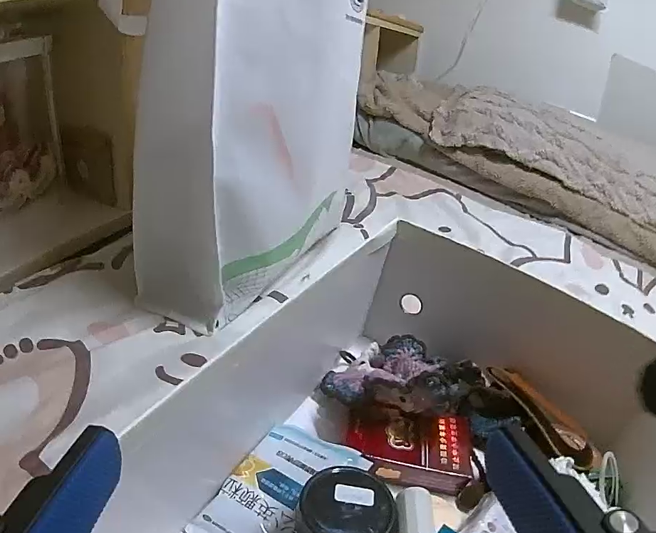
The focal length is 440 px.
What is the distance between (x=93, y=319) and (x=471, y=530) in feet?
1.03

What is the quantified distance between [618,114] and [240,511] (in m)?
1.30

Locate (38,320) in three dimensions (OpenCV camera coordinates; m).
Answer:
(-0.237, 0.040, 0.302)

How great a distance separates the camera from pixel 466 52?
3.707ft

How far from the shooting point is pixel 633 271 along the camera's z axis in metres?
0.62

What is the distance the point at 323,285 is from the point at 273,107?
0.15 meters

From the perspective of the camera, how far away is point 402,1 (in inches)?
45.03

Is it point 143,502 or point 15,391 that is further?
point 15,391

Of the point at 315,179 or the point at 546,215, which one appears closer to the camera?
the point at 315,179

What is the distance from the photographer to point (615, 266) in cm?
62.0

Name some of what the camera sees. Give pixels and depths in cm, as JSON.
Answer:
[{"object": "tall white tote bag", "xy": [247, 101], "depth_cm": 28.8}, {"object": "white box", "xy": [276, 343], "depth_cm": 21.3}, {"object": "red booklet", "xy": [418, 443], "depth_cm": 26.2}, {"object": "black-lidded jar", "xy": [347, 514], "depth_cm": 18.0}]

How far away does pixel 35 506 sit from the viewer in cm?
6.2

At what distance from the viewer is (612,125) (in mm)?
1006

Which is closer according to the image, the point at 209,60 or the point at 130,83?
the point at 209,60

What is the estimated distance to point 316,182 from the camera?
389mm

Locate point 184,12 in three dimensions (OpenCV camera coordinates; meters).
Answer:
(-0.091, -0.170, 0.243)

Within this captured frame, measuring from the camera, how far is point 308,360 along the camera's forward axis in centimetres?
27.3

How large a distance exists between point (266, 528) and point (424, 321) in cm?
21.5
